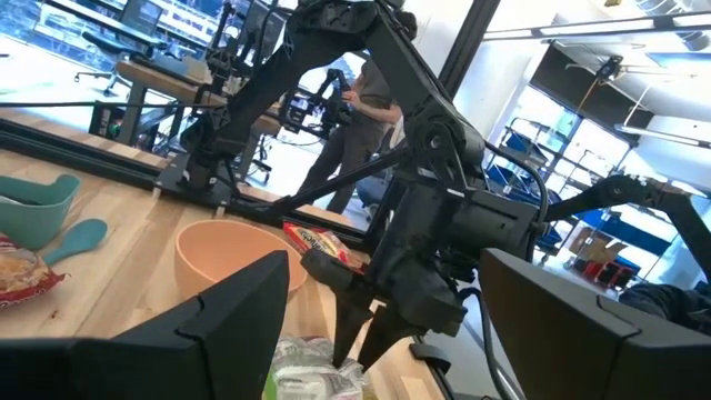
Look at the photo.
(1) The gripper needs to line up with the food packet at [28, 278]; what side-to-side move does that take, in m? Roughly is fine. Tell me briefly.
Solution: 0.30 meters left, more or less.
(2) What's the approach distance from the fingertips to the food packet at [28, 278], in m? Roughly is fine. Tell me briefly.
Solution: The food packet at [28, 278]: 0.17 meters.
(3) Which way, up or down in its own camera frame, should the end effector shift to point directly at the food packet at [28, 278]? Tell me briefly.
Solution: In the picture, down.
